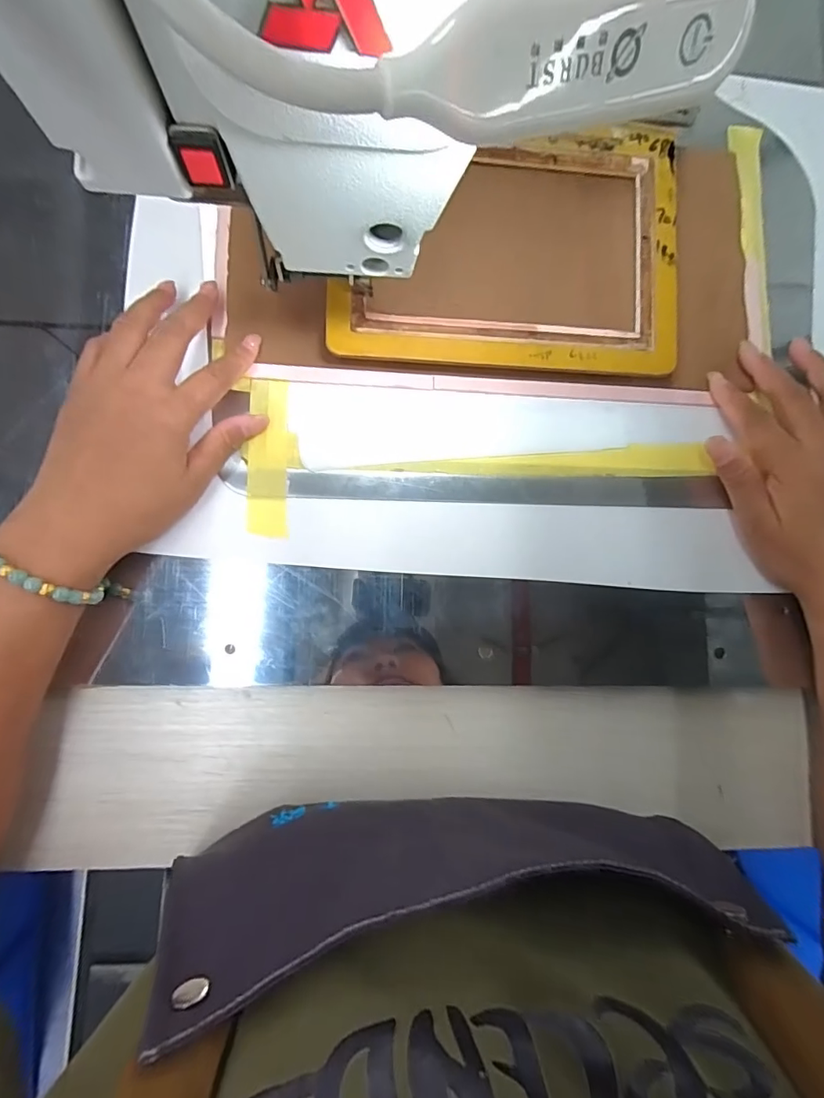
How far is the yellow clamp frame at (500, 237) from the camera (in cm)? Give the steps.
Edges: (327, 284), (678, 282)
True span ≈ 23.0 cm
Span in the image = √((678 − 327)² + (284 − 282)²) = 351 px
Focal length ≈ 490 px
Distance from the camera = focal length × true span / span in the image = 490 × 23.0 / 351 = 32.1 cm
